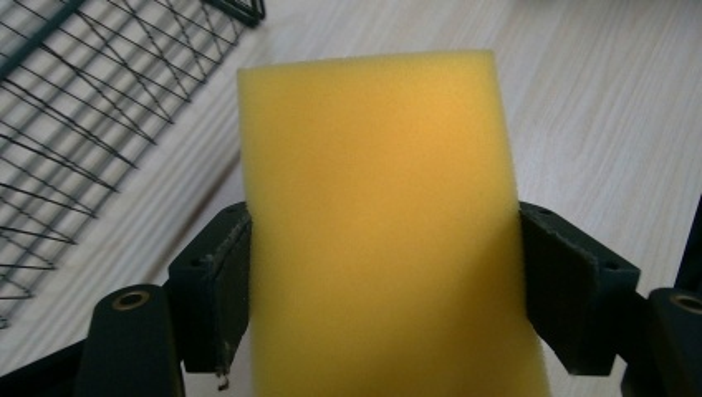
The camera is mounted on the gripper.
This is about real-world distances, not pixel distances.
The direct distance between the spot at (161,111) and the spot at (179,38) works out to 4.2 cm.
Out of the spot at (227,219) and the spot at (88,219), closest to the camera is the spot at (227,219).
In camera coordinates, the spot at (560,182) has a depth of 18.5 cm.
From the lens, the spot at (318,187) is about 7.9 cm away.
